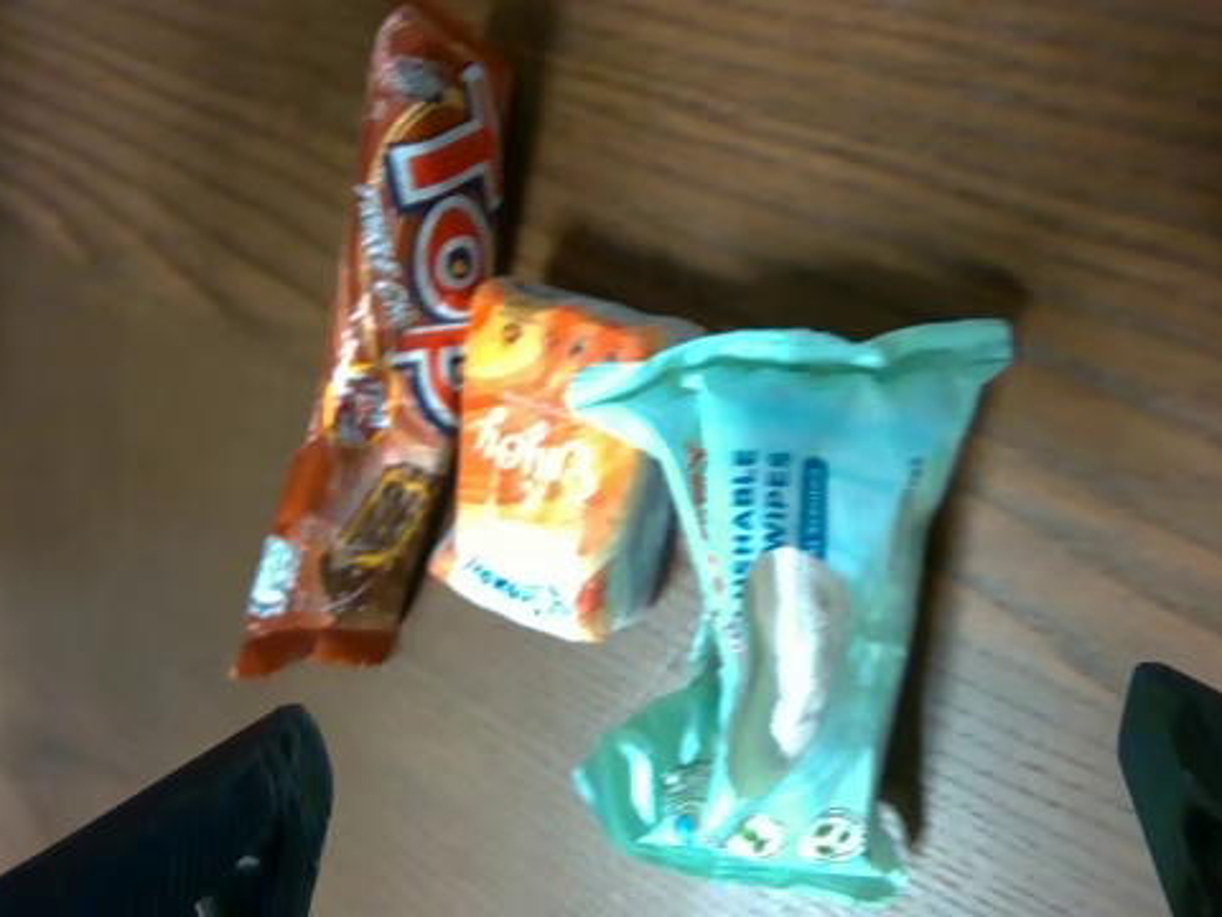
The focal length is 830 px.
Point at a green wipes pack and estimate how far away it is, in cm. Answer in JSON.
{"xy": [800, 424], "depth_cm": 14.7}
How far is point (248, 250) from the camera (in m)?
0.256
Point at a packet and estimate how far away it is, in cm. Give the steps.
Pixel: (551, 548)
Edge pixels: (537, 627), (589, 300)
Span in the image = √((589 − 537)² + (627 − 300)²) = 331 px
Real span ≈ 7.3 cm
Depth = focal length × real span ÷ span in the image = 830 × 7.3 ÷ 331 = 18.3 cm
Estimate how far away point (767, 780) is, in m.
0.151
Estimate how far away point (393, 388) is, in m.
0.211
